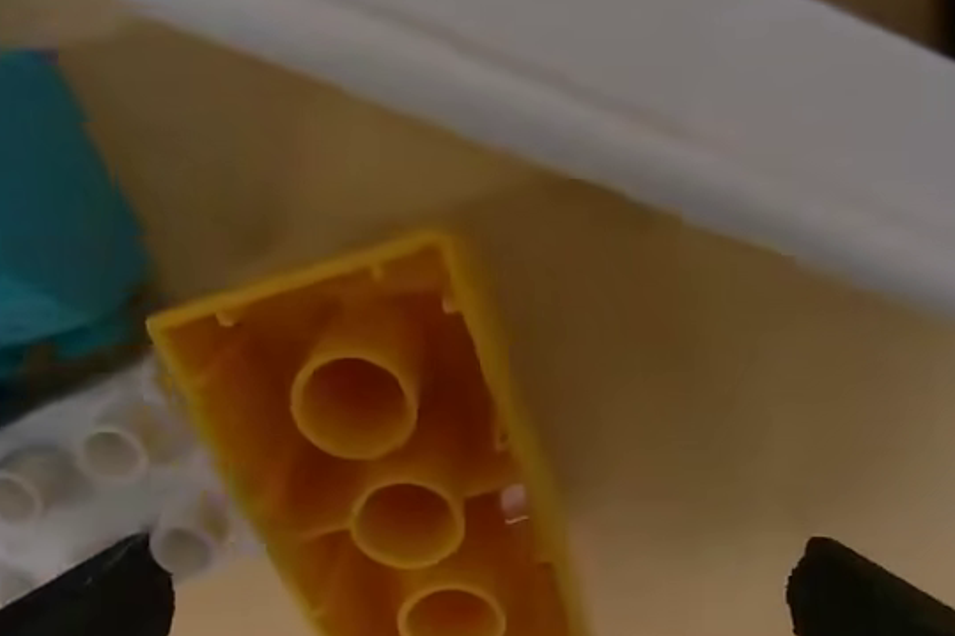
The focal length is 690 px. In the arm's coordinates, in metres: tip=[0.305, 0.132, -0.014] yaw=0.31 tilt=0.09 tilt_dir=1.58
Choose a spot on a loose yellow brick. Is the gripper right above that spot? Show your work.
Loose yellow brick: pixel (404, 612)
Going straight down, the gripper lands at: (474, 578)
Offset right in the picture ≈ -0.009 m
Offset up in the picture ≈ 0.002 m
Picture right, in the arm's axes = (cos(yaw), sin(yaw)) = (cos(0.31), sin(0.31)) = (0.952, 0.305)
Picture up, in the arm's axes = (-sin(yaw), cos(yaw)) = (-0.305, 0.952)
Move = offset right × picture right + offset up × picture up = -0.009 × (0.952, 0.305) + 0.002 × (-0.305, 0.952) = (-0.009, -0.001) m
New position = tip + move = (0.305, 0.132) + (-0.009, -0.001) = (0.296, 0.131) m
Length of the move = √((-0.009)² + (-0.001)²) = 0.009 m
Lined up (within 0.02 m)? 0.009 < 0.02, so yes
